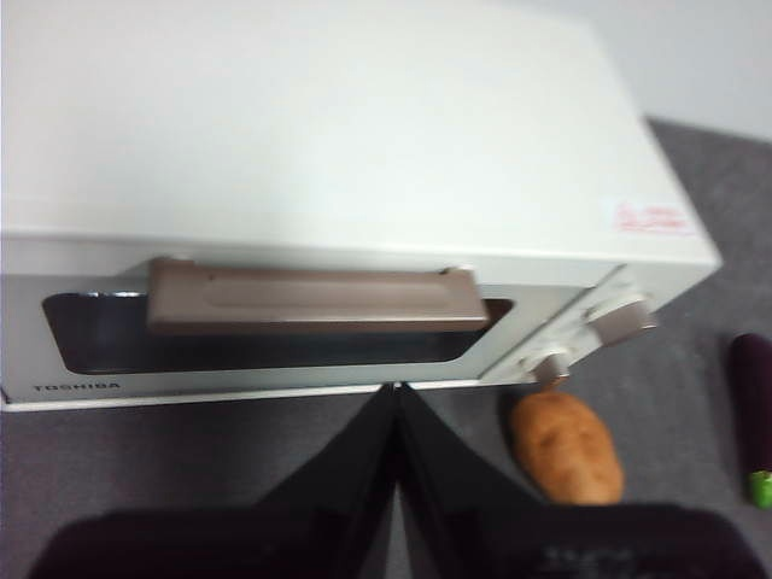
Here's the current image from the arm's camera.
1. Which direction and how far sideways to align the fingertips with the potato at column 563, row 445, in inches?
right 4.6 inches
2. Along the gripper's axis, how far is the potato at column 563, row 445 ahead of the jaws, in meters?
0.215 meters
